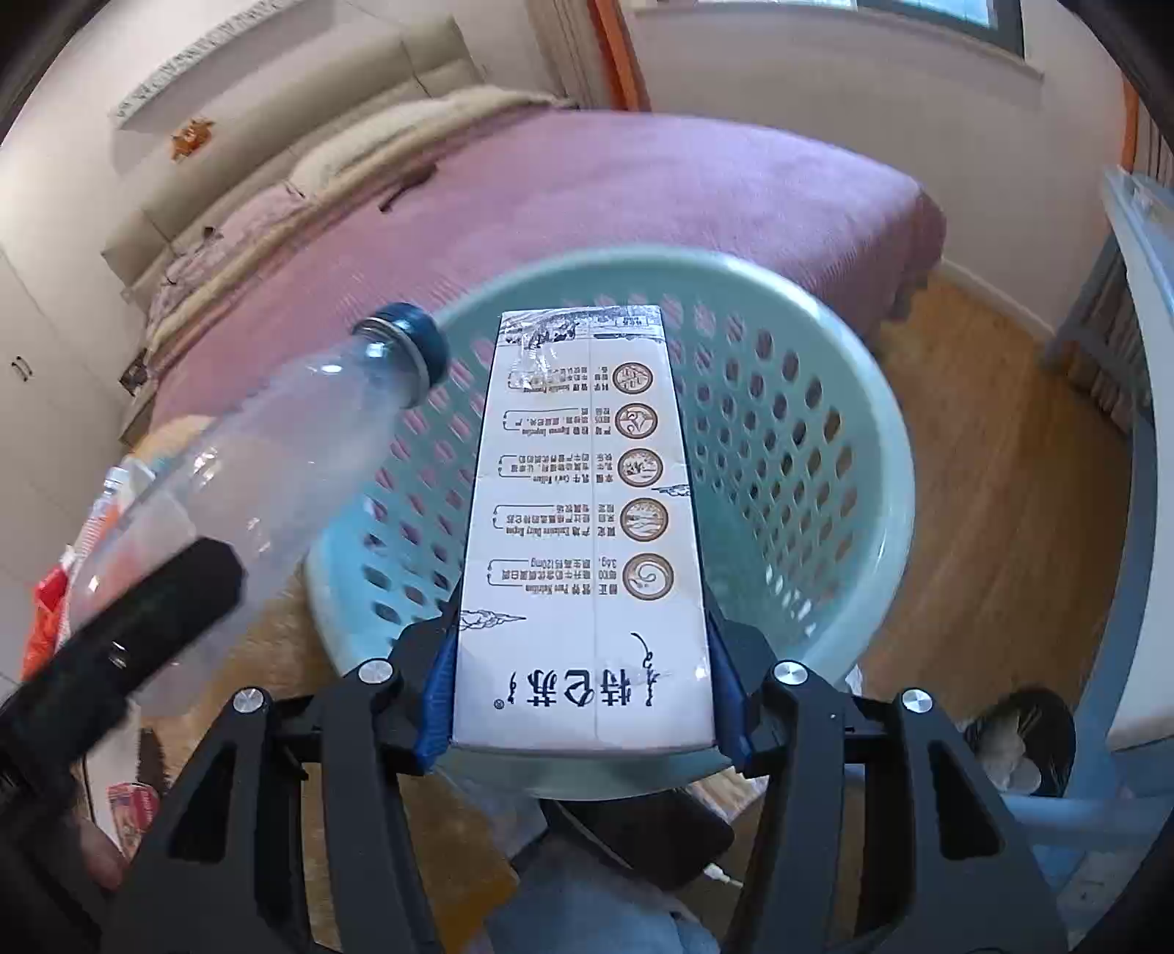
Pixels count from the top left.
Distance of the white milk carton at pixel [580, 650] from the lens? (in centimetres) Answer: The white milk carton at pixel [580, 650] appears at a camera distance of 9.5 centimetres.
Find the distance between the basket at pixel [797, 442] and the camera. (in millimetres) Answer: Seen from the camera, the basket at pixel [797, 442] lies at a depth of 231 millimetres.
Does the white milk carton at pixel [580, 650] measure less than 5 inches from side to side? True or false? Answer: True
